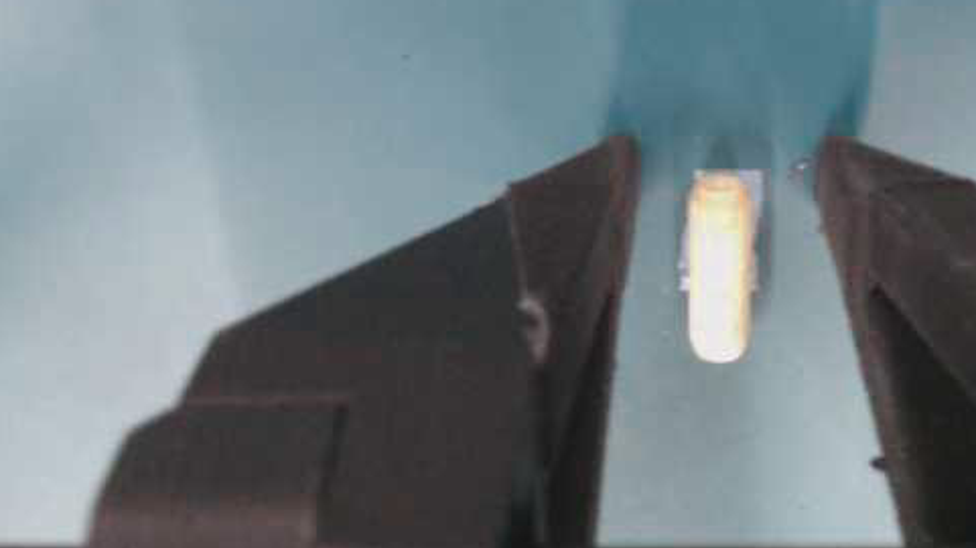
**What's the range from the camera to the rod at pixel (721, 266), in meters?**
Approx. 0.158 m.

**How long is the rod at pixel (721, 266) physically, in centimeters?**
Approx. 2.4 cm.

